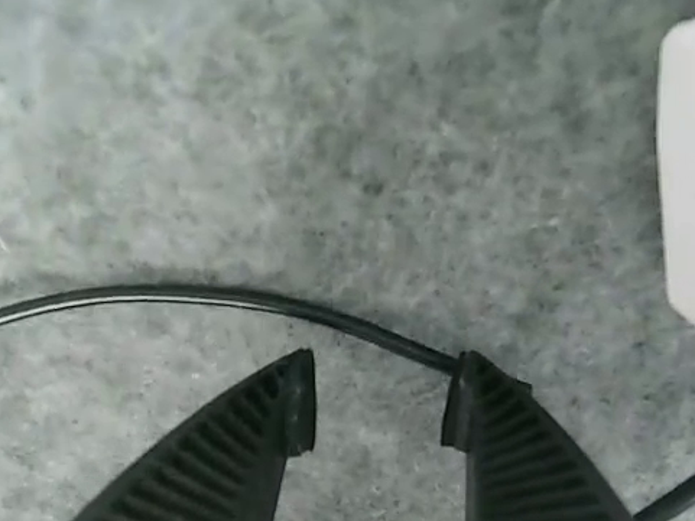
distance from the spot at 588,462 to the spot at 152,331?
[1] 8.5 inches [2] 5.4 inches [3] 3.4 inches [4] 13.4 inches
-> 3
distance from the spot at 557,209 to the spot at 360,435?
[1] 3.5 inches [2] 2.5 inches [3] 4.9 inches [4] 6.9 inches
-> 2
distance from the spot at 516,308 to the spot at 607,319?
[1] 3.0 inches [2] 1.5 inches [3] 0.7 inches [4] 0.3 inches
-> 3
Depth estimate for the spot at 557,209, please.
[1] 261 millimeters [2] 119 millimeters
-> 2
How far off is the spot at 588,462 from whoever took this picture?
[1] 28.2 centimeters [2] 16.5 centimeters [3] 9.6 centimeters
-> 3
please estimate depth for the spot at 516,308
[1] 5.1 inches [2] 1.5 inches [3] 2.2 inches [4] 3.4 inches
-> 1
